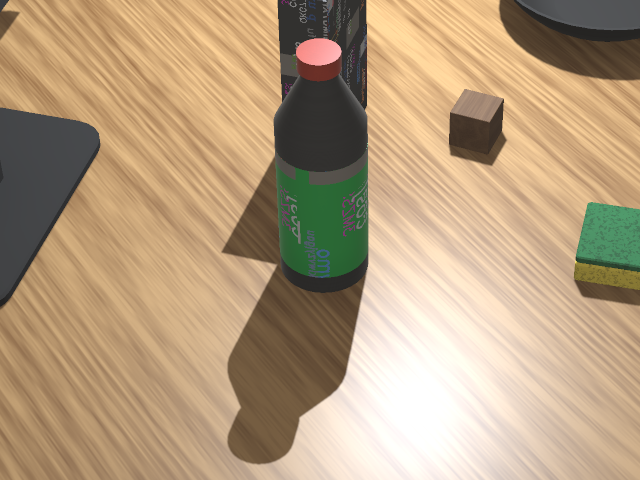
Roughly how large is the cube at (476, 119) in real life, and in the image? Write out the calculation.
Actual size ≈ 4.5 cm
Opposite edges: (469, 149), (483, 93)
Apparent size = √((483 − 469)² + (149 − 93)²) = 58 px
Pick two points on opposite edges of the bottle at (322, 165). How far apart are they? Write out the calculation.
Actual size ≈ 6.2 cm
Opposite edges: (276, 165), (367, 165)
Apparent size = 367 − 276 = 91 px
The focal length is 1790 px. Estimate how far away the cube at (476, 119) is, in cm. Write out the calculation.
Distance from the camera = focal length × actual size ÷ apparent size = 1790 × 4.5 ÷ 58 = 138.9 cm
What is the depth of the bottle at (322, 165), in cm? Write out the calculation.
Distance from the camera = focal length × actual size ÷ apparent size = 1790 × 6.2 ÷ 91 = 122.0 cm
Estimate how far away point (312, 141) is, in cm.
119.4
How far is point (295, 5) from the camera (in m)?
1.280
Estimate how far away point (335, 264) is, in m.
1.267
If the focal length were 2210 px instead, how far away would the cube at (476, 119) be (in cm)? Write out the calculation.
Distance from the camera = focal length × actual size ÷ apparent size = 2210 × 4.5 ÷ 58 = 171.5 cm
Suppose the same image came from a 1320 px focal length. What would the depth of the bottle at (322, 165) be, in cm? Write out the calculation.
Distance from the camera = focal length × actual size ÷ apparent size = 1320 × 6.2 ÷ 91 = 89.9 cm
